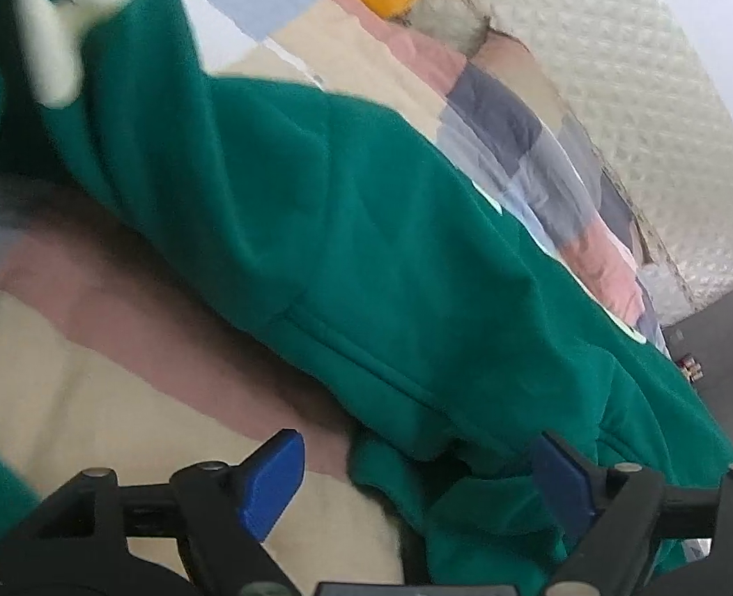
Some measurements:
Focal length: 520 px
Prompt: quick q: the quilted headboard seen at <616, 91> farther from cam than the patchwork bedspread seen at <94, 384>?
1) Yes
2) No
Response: 1

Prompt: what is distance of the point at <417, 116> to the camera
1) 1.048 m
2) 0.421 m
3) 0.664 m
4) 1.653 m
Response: 3

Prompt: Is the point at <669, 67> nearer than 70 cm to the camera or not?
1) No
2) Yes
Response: 1

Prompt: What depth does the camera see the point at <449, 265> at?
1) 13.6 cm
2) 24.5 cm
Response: 2

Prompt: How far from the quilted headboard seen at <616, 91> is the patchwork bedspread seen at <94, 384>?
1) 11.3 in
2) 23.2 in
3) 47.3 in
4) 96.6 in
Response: 3

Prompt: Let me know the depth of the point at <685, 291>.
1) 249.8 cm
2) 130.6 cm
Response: 2

